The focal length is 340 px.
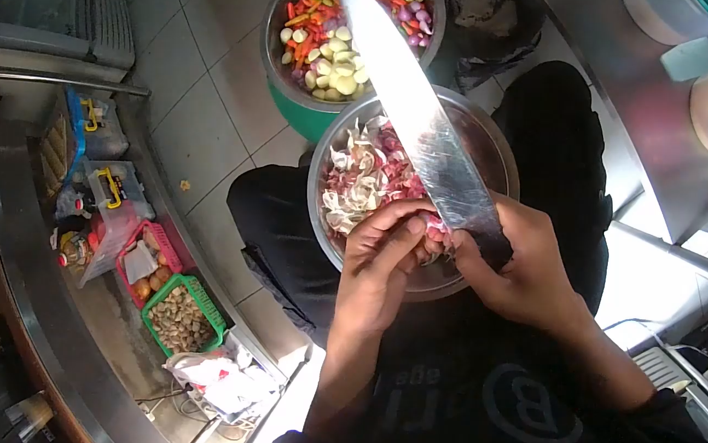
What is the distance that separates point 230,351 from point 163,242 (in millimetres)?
432

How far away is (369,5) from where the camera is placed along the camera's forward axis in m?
0.160

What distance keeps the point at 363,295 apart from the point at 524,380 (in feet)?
0.595

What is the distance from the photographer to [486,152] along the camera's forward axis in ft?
1.480

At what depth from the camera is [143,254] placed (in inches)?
39.81

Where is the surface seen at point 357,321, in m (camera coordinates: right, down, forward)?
(0.001, 0.094, 0.308)

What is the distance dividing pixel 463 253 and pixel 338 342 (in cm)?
15.7

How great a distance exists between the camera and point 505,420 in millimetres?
219

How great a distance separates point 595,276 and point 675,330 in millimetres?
1176

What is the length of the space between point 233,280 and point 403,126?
124.0cm

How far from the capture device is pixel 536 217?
0.768 ft

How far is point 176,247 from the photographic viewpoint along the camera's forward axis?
1067mm

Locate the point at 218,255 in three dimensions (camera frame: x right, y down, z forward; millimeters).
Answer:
(-557, 139, 1283)

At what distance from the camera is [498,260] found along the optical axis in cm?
28.0

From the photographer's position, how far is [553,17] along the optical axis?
530 mm

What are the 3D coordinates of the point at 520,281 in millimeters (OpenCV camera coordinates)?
(130, 48, 239)

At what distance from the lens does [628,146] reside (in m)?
0.533
